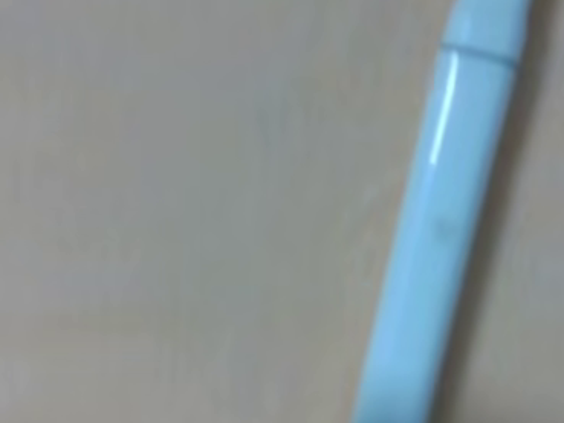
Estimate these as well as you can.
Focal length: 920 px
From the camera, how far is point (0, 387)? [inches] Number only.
8.4

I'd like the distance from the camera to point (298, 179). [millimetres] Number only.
195

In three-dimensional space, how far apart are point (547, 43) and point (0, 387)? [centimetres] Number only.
14.1

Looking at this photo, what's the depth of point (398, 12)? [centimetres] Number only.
18.9

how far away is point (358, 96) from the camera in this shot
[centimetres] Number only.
19.2

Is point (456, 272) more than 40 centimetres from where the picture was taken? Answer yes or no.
no

